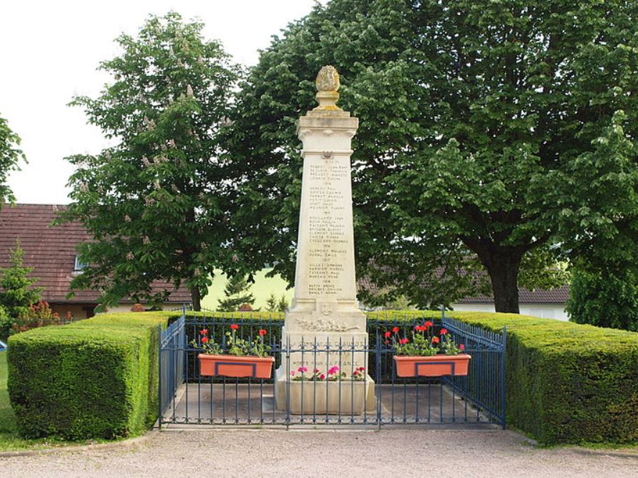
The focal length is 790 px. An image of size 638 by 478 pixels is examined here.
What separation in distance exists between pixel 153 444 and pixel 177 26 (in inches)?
651

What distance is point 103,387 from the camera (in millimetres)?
8838

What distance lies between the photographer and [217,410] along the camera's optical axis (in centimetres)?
1158

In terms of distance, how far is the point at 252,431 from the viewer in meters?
9.96

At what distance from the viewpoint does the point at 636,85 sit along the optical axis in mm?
18298

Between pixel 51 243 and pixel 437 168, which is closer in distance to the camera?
pixel 437 168

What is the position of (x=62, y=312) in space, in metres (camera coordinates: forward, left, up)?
(31.06, 10.09, -2.88)

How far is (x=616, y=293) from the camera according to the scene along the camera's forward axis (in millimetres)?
29190

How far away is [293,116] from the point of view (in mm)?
20831

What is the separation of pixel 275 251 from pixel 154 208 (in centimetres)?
337

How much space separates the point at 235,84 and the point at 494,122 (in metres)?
8.01

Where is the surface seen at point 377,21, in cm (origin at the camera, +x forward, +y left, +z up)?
(2062, -154, 570)

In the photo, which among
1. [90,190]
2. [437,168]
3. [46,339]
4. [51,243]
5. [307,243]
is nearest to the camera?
[46,339]

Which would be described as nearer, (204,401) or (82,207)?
(204,401)

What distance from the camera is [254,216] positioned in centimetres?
2135

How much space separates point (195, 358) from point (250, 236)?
6.35 meters

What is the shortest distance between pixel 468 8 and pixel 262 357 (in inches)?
499

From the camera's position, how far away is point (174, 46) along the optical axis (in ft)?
73.0

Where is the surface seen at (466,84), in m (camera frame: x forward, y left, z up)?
(20.48, -3.82, 4.01)

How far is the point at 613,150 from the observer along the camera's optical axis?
1693cm

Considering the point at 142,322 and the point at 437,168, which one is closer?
the point at 142,322

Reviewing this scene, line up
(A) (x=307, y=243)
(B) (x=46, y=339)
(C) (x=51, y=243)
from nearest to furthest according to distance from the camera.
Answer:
(B) (x=46, y=339) → (A) (x=307, y=243) → (C) (x=51, y=243)

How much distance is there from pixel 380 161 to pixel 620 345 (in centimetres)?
1265
